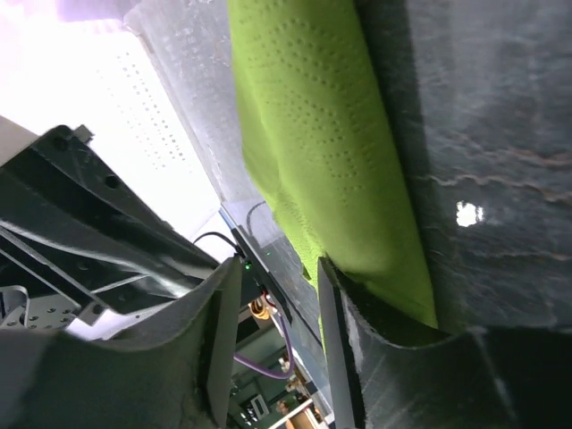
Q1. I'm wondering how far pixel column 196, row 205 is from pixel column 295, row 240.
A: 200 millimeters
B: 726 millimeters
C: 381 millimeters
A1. C: 381 millimeters

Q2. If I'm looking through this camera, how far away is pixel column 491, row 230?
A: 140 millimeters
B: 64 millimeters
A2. B: 64 millimeters

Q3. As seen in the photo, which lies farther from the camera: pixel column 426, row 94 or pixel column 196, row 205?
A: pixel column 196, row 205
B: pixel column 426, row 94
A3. A: pixel column 196, row 205

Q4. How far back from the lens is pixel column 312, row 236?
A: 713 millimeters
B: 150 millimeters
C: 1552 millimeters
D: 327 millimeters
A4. B: 150 millimeters

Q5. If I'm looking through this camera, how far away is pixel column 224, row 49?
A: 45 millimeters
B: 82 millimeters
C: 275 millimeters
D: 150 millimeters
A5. D: 150 millimeters

